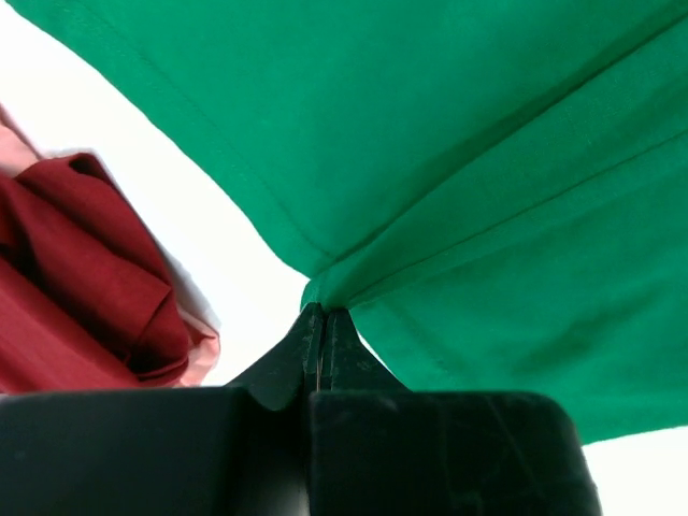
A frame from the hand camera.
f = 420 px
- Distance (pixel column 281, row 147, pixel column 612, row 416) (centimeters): 15.6
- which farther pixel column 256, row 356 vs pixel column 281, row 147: pixel column 256, row 356
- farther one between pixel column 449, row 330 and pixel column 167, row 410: pixel column 449, row 330
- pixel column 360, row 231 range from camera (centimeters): 15.9
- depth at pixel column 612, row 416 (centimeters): 15.1
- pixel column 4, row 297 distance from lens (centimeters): 19.6
